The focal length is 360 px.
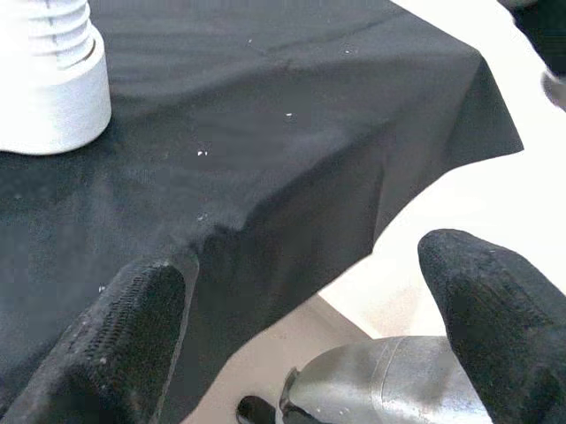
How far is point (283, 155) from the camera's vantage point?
0.702 ft

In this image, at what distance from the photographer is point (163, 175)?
18.3 cm

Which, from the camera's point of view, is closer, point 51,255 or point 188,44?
point 51,255

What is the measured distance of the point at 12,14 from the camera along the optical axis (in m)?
0.129

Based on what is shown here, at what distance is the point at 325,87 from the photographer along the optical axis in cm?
26.7

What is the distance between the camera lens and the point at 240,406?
76.3 cm

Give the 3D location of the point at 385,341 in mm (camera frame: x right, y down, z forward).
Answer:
(94, 130, 356)

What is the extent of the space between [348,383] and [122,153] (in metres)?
0.293

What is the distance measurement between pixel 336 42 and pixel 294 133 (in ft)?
0.433

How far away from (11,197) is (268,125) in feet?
0.454

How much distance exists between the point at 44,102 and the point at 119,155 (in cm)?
4.0

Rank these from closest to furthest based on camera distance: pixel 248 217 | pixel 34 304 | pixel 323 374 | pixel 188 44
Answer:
pixel 34 304 → pixel 248 217 → pixel 188 44 → pixel 323 374

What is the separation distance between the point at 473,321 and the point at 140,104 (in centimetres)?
20.3

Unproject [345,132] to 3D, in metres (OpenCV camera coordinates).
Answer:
(0.037, -0.052, 0.242)

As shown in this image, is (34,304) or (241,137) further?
(241,137)

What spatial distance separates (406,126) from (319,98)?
79mm

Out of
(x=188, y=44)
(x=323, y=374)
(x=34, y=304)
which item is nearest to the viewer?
(x=34, y=304)

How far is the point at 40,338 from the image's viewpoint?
5.02 inches

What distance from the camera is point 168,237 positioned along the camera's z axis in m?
0.163

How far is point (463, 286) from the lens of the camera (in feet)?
0.255

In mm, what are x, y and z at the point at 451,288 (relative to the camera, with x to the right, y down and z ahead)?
(37, 18, 82)

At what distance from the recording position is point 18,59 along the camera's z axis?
140 mm
